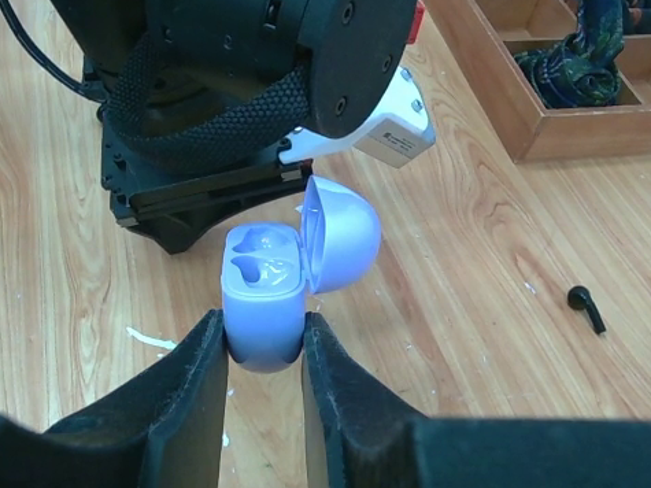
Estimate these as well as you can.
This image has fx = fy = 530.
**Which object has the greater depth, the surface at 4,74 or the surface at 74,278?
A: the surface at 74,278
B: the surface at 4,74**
B

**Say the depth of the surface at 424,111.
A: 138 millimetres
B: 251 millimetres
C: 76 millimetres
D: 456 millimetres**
B

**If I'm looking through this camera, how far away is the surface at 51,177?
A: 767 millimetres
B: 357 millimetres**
B

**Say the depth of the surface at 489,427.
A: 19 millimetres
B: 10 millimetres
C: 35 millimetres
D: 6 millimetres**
C

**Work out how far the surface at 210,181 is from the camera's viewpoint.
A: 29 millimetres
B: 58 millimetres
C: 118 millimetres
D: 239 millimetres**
D

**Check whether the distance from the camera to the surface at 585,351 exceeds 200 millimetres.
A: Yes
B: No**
A

